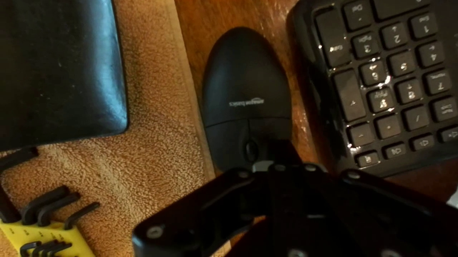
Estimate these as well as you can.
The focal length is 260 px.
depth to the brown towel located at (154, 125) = 198 mm
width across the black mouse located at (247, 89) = 61 mm
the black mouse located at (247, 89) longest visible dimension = 93 mm
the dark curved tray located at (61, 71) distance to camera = 180 mm
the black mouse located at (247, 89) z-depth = 167 mm
